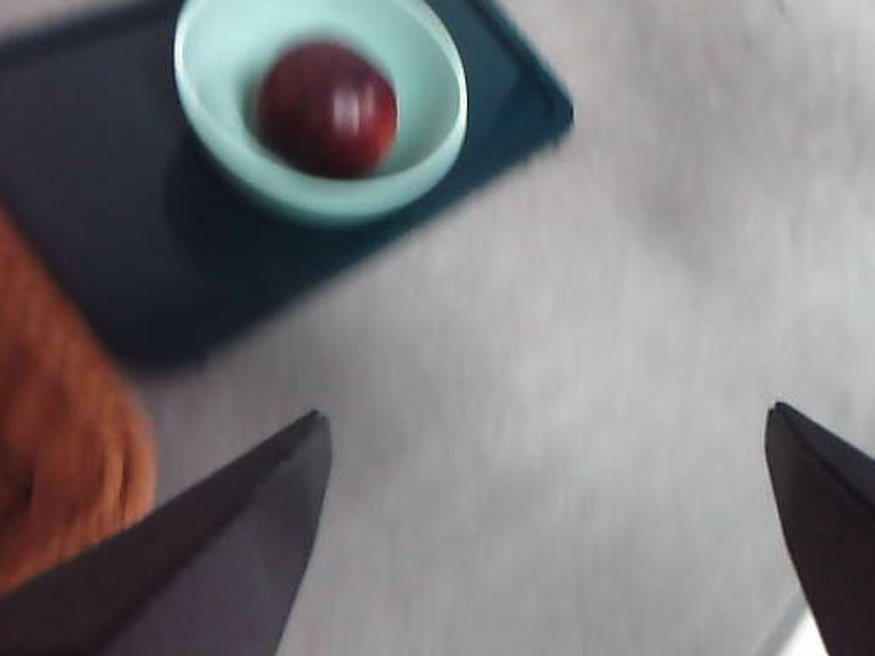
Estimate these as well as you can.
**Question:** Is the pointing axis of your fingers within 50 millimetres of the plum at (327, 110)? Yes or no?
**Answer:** no

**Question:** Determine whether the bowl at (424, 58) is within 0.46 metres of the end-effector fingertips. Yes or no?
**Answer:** yes

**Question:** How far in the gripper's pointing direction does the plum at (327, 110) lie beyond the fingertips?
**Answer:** 22.7 centimetres

